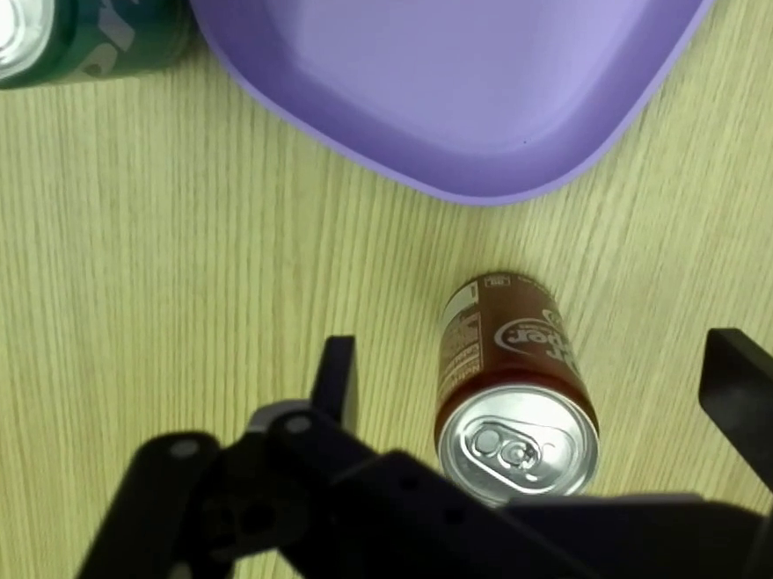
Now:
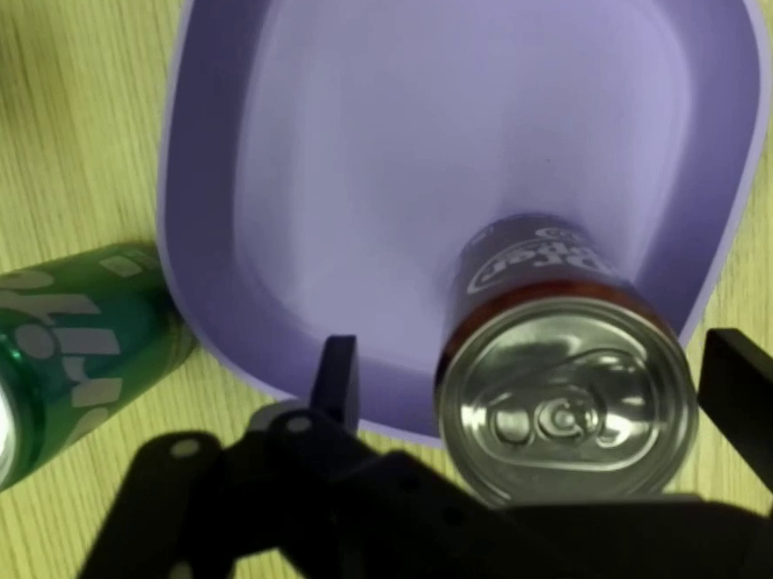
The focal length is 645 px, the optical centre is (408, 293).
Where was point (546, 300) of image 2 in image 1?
moved
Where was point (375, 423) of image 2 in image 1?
[347, 153]
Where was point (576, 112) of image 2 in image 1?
out of view
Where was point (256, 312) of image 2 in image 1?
[257, 29]
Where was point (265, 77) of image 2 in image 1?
out of view
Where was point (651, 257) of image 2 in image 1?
[616, 59]
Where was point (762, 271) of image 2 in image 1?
[698, 95]
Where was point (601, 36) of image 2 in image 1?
out of view
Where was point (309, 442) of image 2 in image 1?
on the gripper
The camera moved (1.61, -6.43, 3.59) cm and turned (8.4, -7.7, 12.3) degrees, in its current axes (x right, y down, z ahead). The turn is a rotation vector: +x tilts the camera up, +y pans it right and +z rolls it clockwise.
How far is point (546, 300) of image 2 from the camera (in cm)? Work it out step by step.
Same point in image 1: it moved, so can't triangulate
Depth ≈ 14.8 cm
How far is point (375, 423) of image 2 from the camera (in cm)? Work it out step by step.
Same point in image 1: (347, 153)
Lens distortion: small
With the camera's turn undone = (347, 153) rotated by (-8.4, 7.7, -12.3) degrees = (416, 256)
Parallax in y = 256 - 423 = -167 px
Pixels from centre = 256 - 293 = -37 px
Depth = (focal length · move down - pixels from centre · move ahead) / parallax = (645 · (-6.43) - (-37) · 3.59) / (-167) = (-4147.35 - (-132.83)) / (-167) = -4014.52 / (-167) = 24.0 cm
